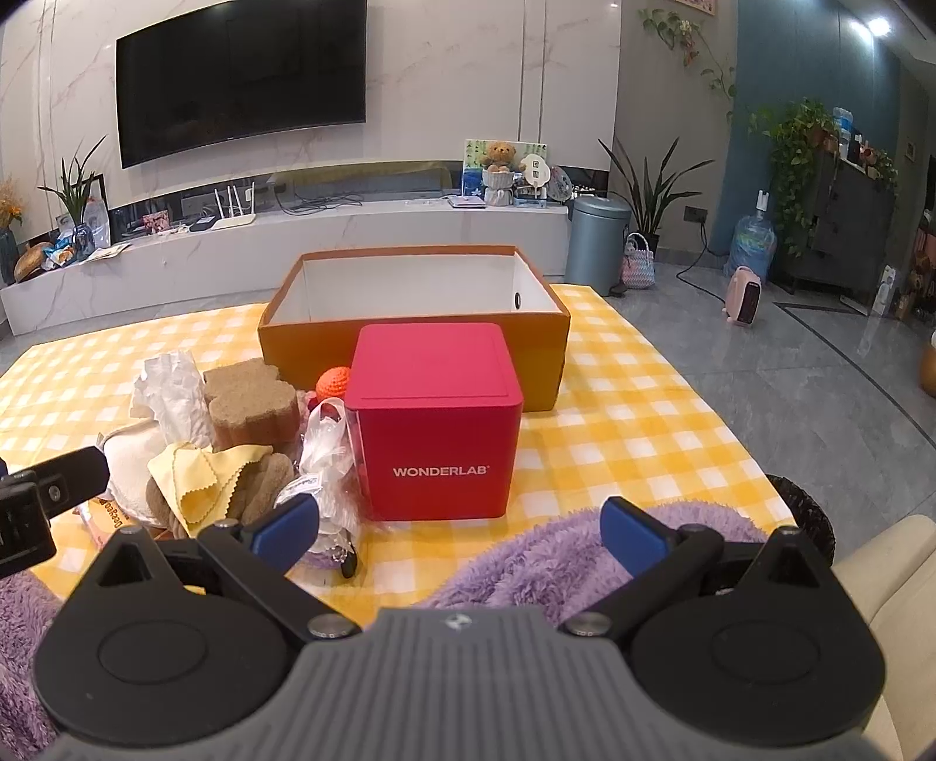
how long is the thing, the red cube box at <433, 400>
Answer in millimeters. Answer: 163 millimeters
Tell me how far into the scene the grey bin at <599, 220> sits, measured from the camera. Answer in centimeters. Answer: 164.0 centimeters
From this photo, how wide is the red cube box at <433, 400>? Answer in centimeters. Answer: 11.5 centimeters
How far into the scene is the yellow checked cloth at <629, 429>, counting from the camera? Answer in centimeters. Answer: 45.2 centimeters
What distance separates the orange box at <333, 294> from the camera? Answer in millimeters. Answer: 573 millimeters
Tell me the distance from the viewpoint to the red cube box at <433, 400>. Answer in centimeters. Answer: 28.9 centimeters
